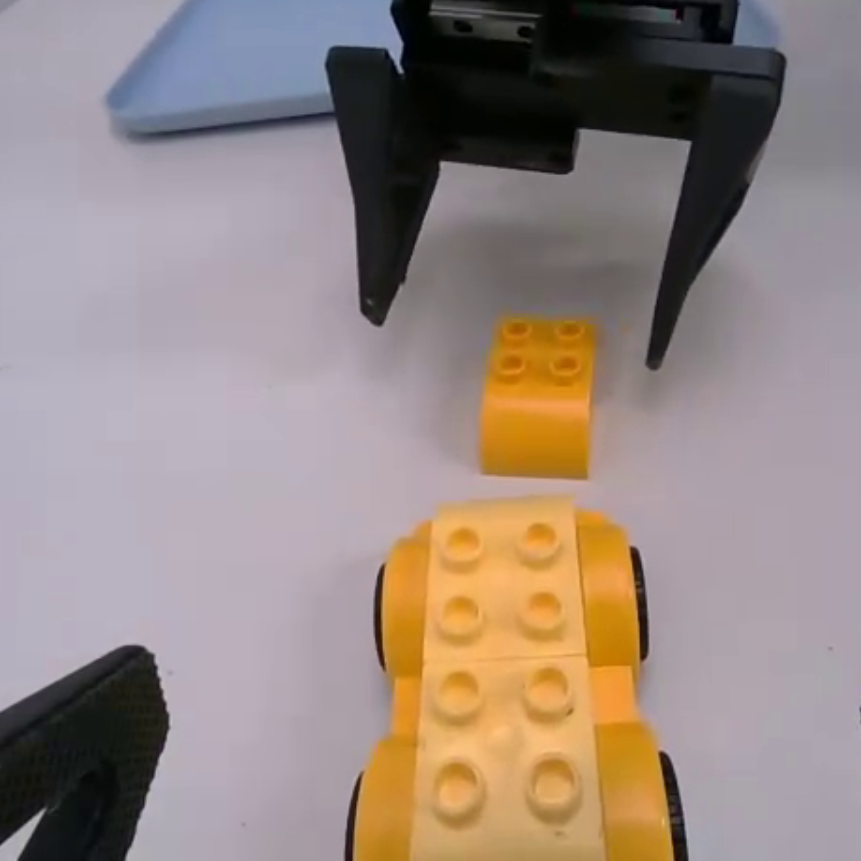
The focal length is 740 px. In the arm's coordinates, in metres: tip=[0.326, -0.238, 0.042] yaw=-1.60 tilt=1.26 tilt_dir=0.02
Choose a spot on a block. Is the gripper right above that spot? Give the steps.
Block: at (535, 413)
Going straight down, the gripper lands at: (549, 786)
Offset right in the image: about -0.002 m
Offset up in the image: about 0.108 m
Image right, in the arm's axes = (cos(yaw), sin(yaw)) = (cos(-1.60), sin(-1.60)) = (-0.029, -1.000)
Image up, in the arm's axes = (-sin(yaw), cos(yaw)) = (1.000, -0.029)
Move = offset right * image right + offset up * image up = -0.002 * (-0.029, -1.000) + 0.108 * (1.000, -0.029) = (0.108, -0.001) m
New position = tip + move = (0.326, -0.238) + (0.108, -0.001) = (0.434, -0.239) m
Length of the move = sqrt(0.108^2 + (-0.001)^2) = 0.108 m
Lined up (within 0.02 m)? 0.108 >= 0.02, so no
